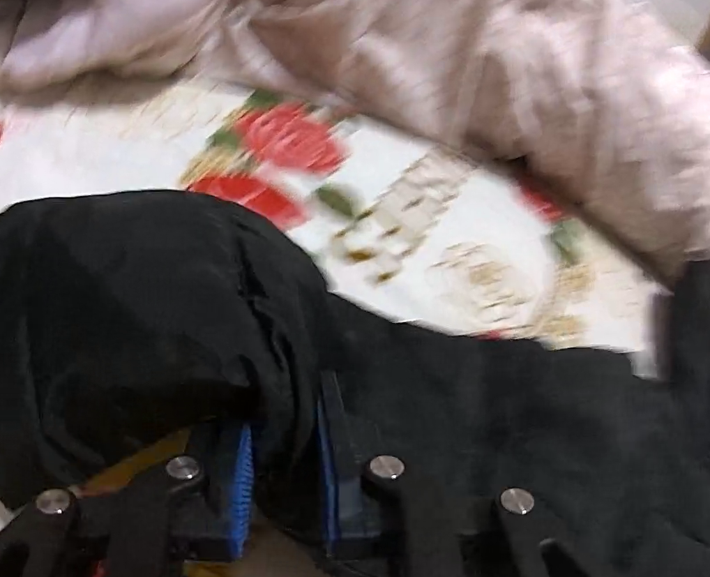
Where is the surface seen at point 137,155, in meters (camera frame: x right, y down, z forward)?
(-0.183, -0.115, 0.320)

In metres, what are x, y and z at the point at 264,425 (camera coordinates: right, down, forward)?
(-0.021, 0.033, 0.098)

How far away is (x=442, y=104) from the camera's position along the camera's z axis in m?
0.45

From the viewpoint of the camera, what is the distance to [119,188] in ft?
0.95

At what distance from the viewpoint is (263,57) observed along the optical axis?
0.42m

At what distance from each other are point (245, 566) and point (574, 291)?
15.51 inches

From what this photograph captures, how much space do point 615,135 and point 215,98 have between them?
0.46 metres

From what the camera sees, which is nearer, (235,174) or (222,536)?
(222,536)

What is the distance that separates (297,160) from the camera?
0.38 metres

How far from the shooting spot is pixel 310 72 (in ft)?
1.43

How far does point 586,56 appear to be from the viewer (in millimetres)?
395

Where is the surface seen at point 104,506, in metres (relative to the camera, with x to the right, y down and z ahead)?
(-0.044, 0.042, 0.062)

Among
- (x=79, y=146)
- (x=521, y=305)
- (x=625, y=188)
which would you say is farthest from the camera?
(x=625, y=188)

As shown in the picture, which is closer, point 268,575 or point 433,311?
point 268,575

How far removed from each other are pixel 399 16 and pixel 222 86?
0.700 ft

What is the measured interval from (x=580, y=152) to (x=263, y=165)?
0.37 meters

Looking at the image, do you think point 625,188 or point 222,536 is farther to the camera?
point 625,188

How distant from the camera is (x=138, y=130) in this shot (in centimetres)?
34.0

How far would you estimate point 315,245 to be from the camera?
0.33 m

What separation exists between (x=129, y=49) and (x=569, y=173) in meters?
0.51

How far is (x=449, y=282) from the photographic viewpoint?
35.5 centimetres

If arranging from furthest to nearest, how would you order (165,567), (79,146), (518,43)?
(518,43), (79,146), (165,567)

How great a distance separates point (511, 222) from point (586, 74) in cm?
20.1
